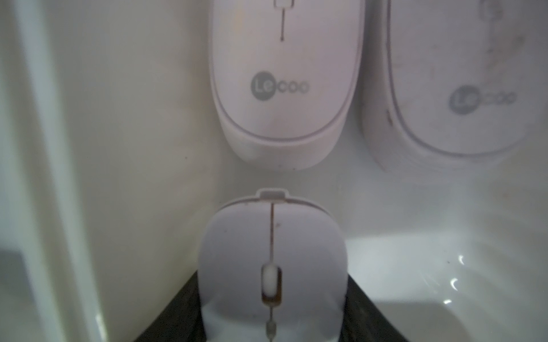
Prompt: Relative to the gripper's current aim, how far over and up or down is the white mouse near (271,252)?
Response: 0.0 inches to the left, 1.3 inches up

